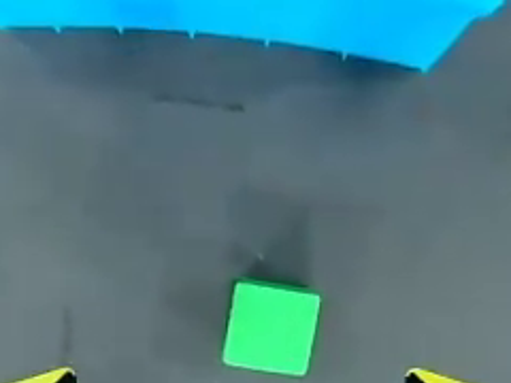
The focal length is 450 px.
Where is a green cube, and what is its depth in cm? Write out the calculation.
Pixel: (269, 326)
Edge pixels: (264, 373), (279, 285)
Span in pixels = sqrt((279 - 264)^2 + (373 - 285)^2) = 89 px
Real span ≈ 3.1 cm
Depth = focal length * real span / span in pixels = 450 * 3.1 / 89 = 15.7 cm
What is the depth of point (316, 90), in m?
0.185
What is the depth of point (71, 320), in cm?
17.8
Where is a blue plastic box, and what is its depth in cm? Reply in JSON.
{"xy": [224, 11], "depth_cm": 16.4}
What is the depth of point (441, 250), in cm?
17.9
